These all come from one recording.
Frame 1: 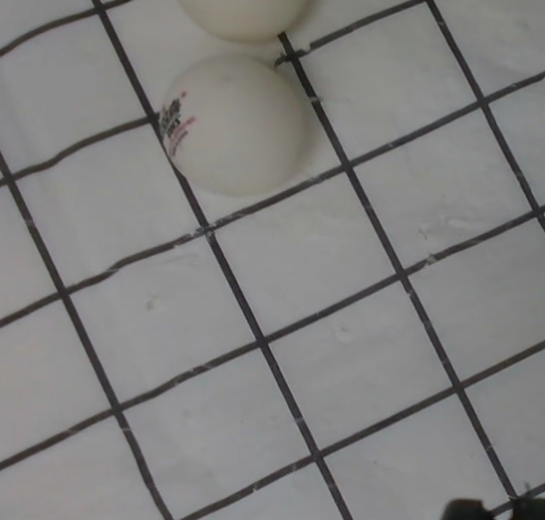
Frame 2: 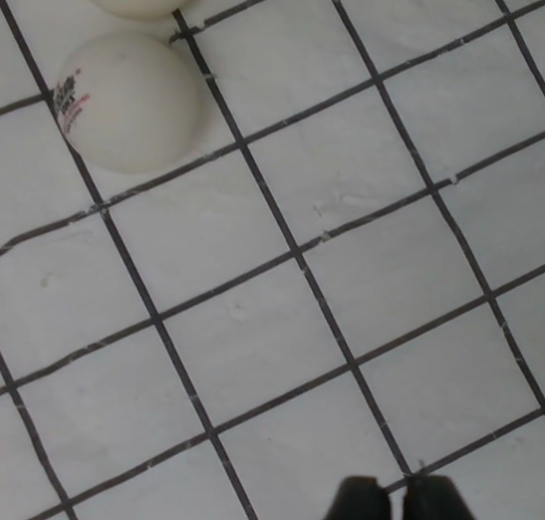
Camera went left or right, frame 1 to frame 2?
Right.
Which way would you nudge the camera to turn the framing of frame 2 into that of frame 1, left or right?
Left.
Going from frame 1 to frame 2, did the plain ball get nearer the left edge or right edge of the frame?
Left edge.
